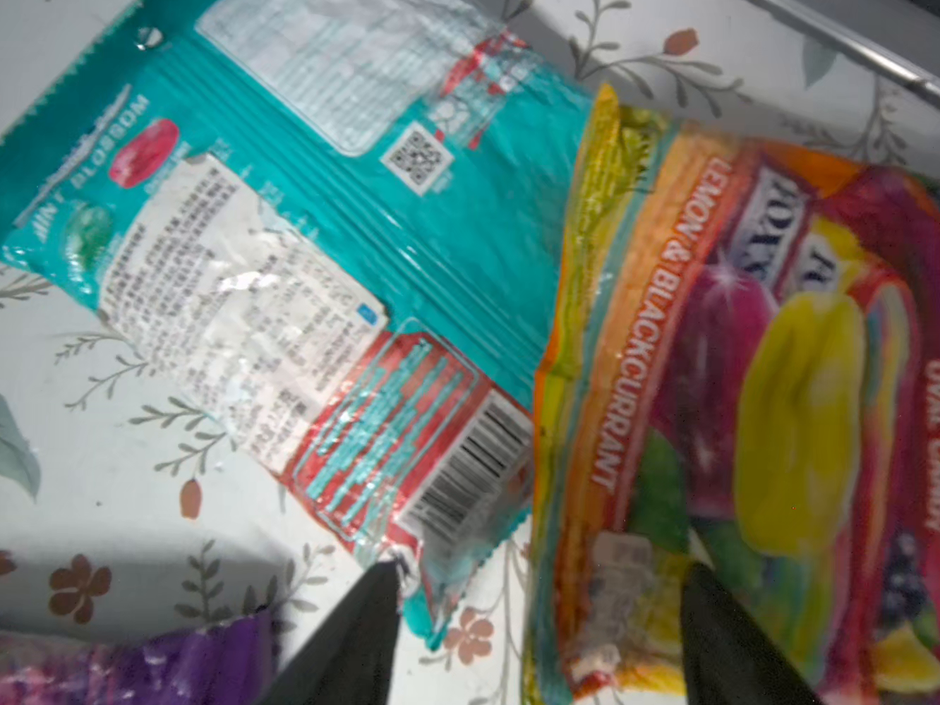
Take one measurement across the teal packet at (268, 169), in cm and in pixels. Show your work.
Real size ≈ 12.8 cm
Edges: (100, 37), (532, 376)
Apparent size = √((532 - 100)² + (376 - 37)²) = 549 px
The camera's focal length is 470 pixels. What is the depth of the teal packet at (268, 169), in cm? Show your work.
Distance from the camera = focal length · real size / apparent size = 470 · 12.8 / 549 = 11.0 cm
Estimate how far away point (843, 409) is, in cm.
10.2
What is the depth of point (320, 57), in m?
0.113
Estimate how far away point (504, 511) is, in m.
0.114
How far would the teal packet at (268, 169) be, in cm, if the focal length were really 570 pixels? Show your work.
Distance from the camera = focal length · real size / apparent size = 570 · 12.8 / 549 = 13.3 cm
